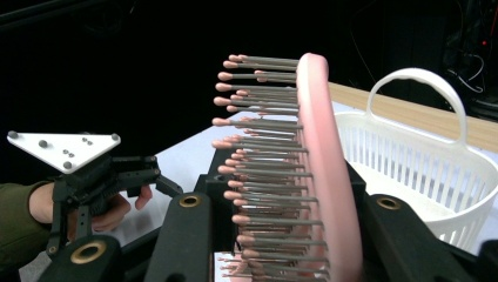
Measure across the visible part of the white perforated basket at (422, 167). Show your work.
Physical size ≈ 14.4 cm
Opposite edges: (374, 85), (475, 237)
Size in pixels = √((475 - 374)² + (237 - 85)²) = 182 px
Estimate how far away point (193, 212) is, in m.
0.068
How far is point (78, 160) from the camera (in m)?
0.245
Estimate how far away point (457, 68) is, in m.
1.217
